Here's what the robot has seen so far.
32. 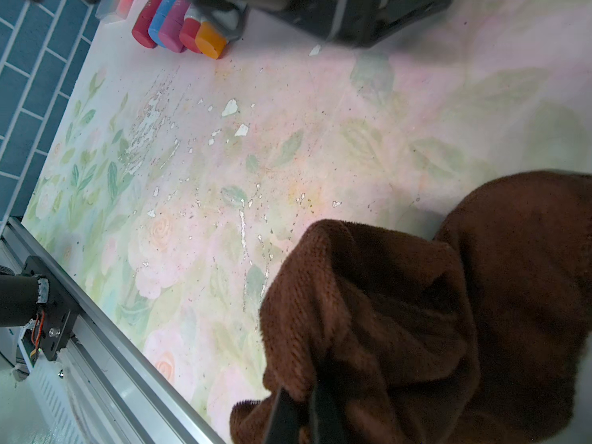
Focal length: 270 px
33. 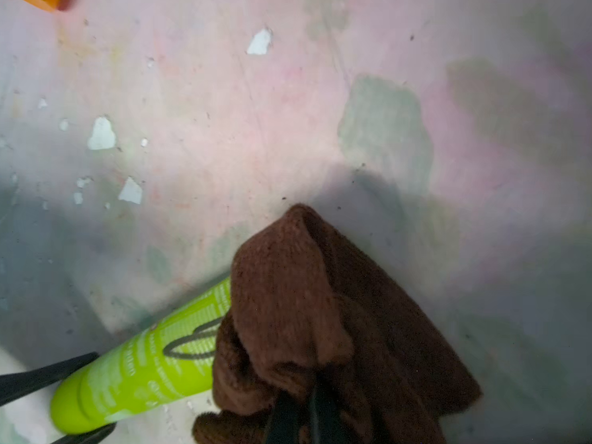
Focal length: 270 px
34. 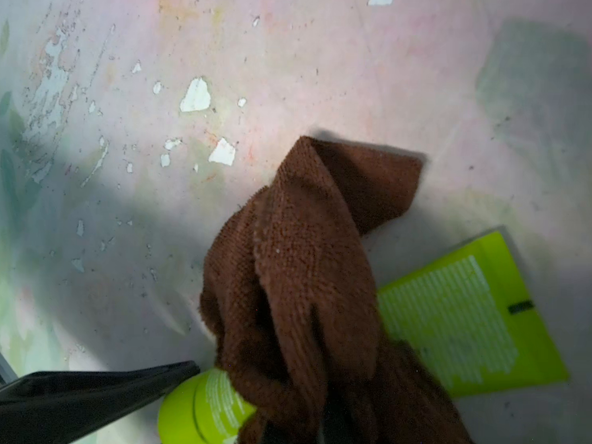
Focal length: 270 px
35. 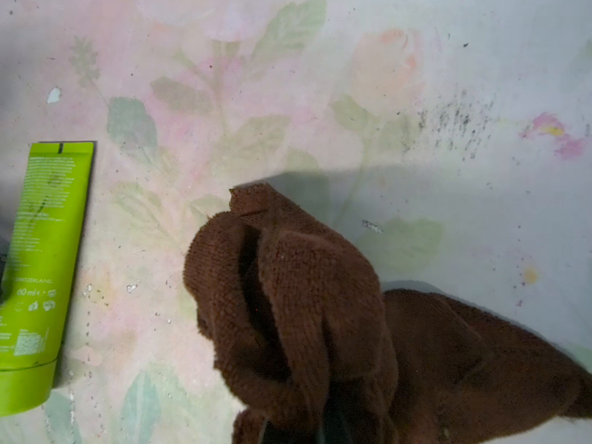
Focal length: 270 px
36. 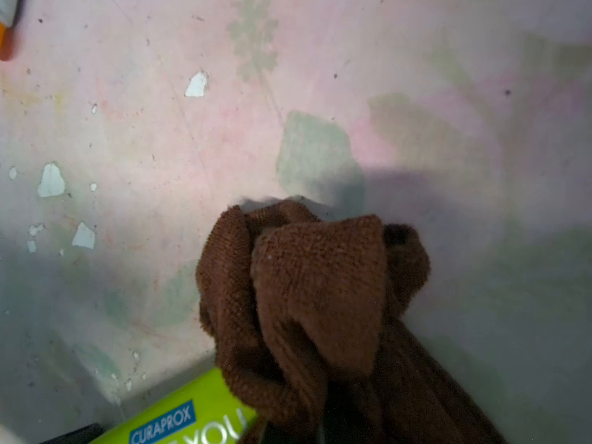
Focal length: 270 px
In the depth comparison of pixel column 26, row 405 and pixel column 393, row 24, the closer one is pixel column 393, row 24.
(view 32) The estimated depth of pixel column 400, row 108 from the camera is 18.5 centimetres.
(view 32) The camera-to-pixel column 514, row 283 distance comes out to 12.5 centimetres.
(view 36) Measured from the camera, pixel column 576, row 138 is 8.2 centimetres away.
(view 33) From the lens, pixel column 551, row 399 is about 8.6 centimetres away.
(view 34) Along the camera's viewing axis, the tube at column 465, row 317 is 9.4 centimetres out.
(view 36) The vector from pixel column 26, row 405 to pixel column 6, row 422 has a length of 2.4 centimetres.
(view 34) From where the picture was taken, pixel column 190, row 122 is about 15.0 centimetres away.
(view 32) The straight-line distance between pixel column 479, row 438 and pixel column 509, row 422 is 1.4 centimetres.
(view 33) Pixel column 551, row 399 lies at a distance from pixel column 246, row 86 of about 15.4 centimetres.
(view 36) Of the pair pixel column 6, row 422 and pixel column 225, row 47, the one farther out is pixel column 6, row 422.
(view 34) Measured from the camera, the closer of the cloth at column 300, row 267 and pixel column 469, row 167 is the cloth at column 300, row 267.
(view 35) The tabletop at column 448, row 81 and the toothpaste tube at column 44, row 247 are 25.6 centimetres apart.
